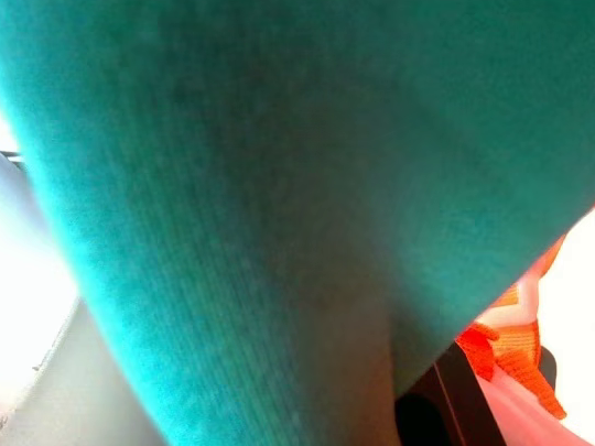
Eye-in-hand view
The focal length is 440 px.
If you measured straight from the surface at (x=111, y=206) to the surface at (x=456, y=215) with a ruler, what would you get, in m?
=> about 0.047 m
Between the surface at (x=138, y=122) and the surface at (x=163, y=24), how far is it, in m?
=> about 0.011 m
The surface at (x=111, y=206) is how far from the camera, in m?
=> about 0.052 m
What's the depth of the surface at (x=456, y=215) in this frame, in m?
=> about 0.064 m
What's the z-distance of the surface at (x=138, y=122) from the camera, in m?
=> about 0.050 m
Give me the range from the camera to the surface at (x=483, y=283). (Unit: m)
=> about 0.066 m
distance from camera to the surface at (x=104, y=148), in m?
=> about 0.050 m
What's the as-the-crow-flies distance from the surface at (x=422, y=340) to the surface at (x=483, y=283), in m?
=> about 0.013 m
